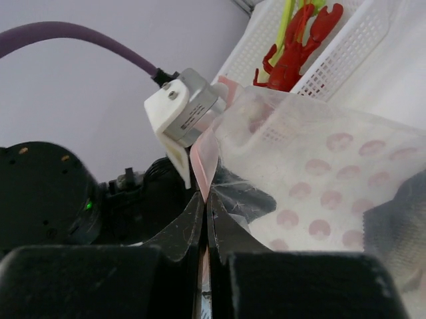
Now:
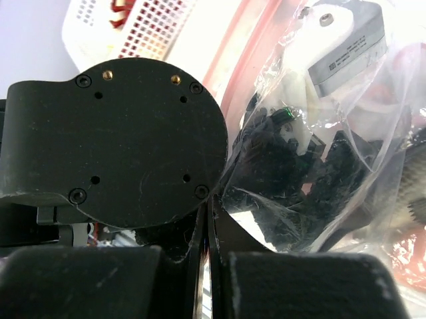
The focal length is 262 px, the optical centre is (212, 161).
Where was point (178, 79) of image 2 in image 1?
moved
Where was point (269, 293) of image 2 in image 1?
on the gripper
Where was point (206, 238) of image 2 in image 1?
on the gripper
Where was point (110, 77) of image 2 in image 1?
moved
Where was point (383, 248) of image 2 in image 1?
out of view
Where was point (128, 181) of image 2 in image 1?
moved
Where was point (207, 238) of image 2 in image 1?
on the gripper
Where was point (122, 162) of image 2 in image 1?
moved
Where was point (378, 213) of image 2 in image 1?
out of view
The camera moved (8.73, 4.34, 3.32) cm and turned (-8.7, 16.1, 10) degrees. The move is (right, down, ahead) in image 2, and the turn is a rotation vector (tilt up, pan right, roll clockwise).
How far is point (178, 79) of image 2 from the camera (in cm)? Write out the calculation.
In image 1: it moved, so can't triangulate
Depth by eye: about 11.4 cm
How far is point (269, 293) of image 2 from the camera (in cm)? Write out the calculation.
In image 1: it moves with the camera, so can't triangulate
Depth by eye: about 3.0 cm
